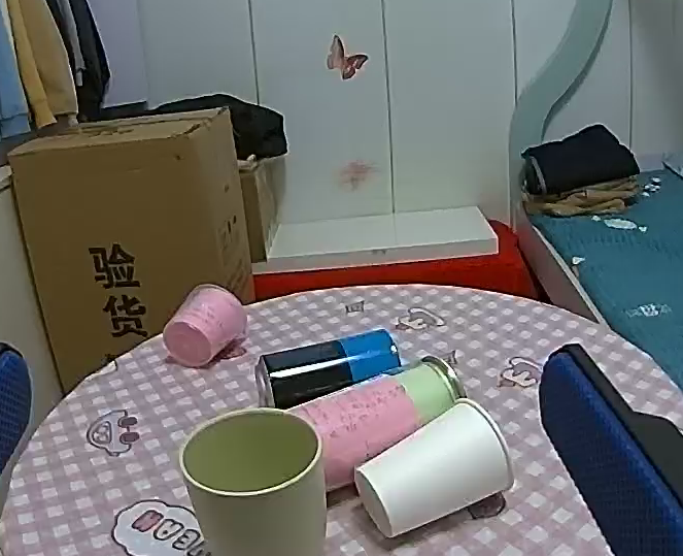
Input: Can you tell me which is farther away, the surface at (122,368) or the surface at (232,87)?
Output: the surface at (232,87)
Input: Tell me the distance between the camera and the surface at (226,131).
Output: ~1.43 m
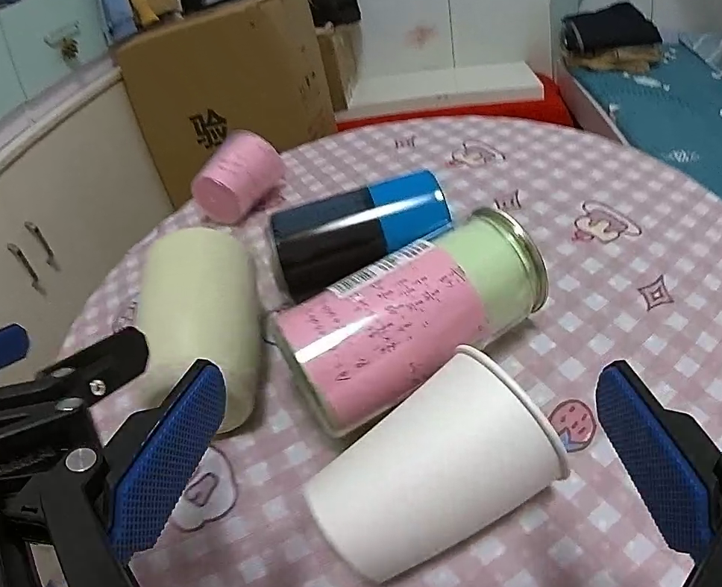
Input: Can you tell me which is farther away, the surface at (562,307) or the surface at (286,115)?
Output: the surface at (286,115)
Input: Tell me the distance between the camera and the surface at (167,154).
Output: ~1.09 m
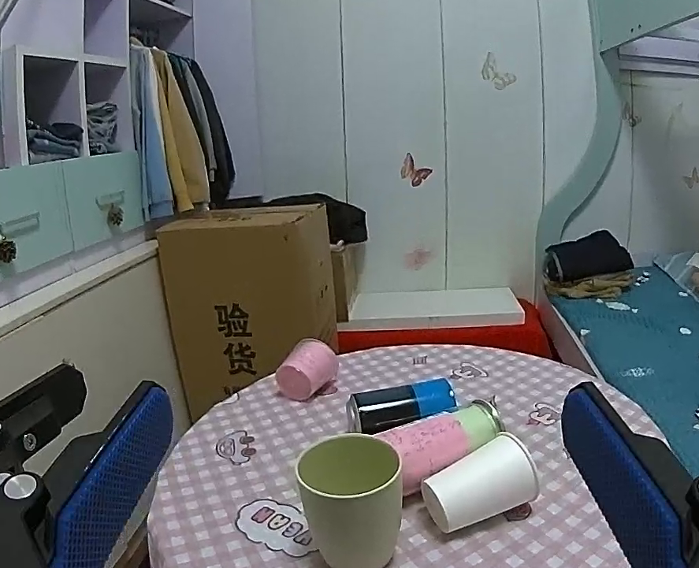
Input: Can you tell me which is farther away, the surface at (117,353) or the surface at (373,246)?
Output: the surface at (373,246)
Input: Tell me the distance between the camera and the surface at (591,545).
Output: ~0.33 m
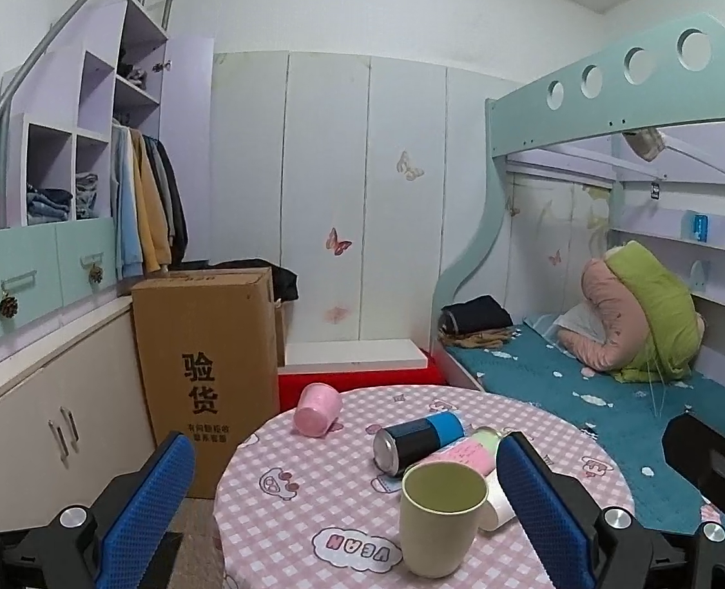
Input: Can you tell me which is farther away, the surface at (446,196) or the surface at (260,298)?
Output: the surface at (446,196)
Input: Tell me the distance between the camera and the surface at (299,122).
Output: ~1.72 m
